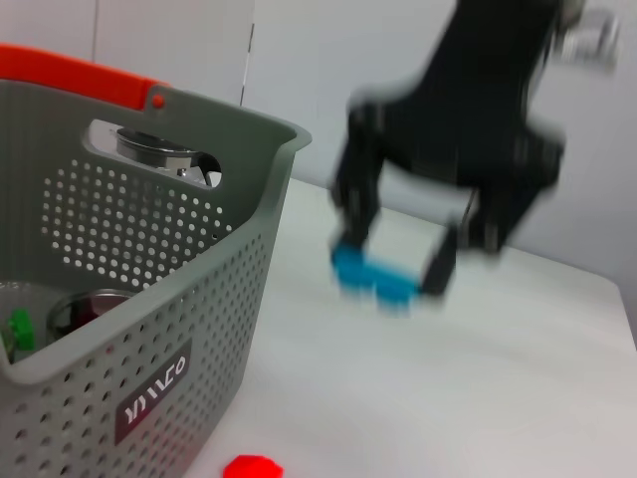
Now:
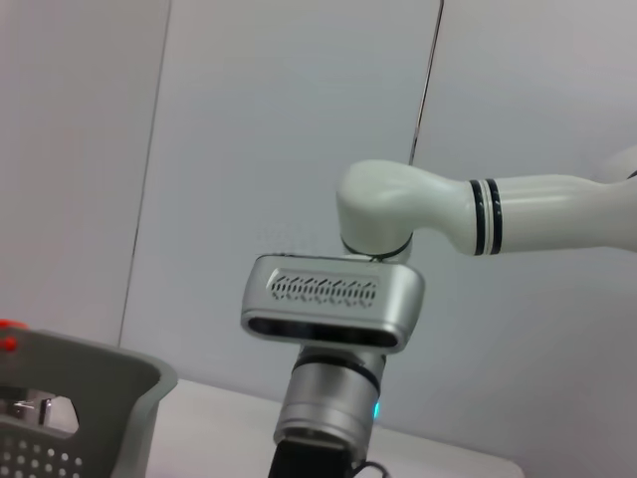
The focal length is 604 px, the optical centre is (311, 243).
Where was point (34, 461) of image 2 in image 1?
[181, 208]
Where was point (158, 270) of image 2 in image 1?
[272, 68]
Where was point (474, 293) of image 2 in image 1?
[600, 107]
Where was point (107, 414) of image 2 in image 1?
[245, 171]
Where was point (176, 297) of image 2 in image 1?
[288, 97]
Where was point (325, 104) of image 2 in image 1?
out of view
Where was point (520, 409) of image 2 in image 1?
[626, 230]
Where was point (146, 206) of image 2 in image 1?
out of view
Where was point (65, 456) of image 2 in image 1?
[207, 205]
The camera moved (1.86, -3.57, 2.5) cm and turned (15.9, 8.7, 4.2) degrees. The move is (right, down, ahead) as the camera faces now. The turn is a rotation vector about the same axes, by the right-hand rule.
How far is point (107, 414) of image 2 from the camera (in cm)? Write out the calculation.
Same point in image 1: (245, 171)
Lens distortion: small
With the camera's turn undone = (245, 171) rotated by (-15.9, -8.7, -4.2) degrees = (150, 349)
Shift in y = 349 − 414 = -65 px
Pixels from centre = 349 − 243 = 106 px
Depth = (focal length × move down − pixels from centre × move ahead) ÷ shift = (604 × (-3.57) − 106 × 2.5) ÷ (-65) = (-2156.28 − 265) ÷ (-65) = -2421.28 ÷ (-65) = 37.3 cm
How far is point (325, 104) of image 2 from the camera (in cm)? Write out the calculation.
Same point in image 1: out of view, so can't triangulate
Estimated depth ≈ 86.3 cm
